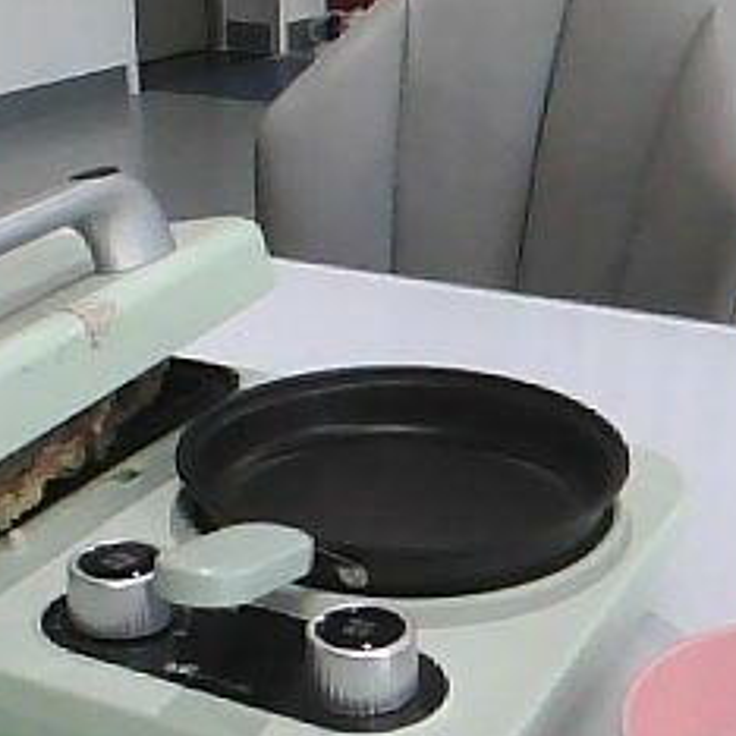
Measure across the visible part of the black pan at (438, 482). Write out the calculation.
Physical size ≈ 15.4 cm
Edge pixels: (184, 482), (621, 482)
Apparent size = 621 - 184 = 437 px
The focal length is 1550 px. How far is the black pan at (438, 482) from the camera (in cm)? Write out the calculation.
Distance from the camera = focal length × physical size / apparent size = 1550 × 15.4 / 437 = 54.6 cm
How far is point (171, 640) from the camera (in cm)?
47.4
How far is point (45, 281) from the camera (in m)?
0.603
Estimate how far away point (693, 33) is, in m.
1.317
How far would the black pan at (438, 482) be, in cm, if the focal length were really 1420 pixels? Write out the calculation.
Distance from the camera = focal length × physical size / apparent size = 1420 × 15.4 / 437 = 50.0 cm
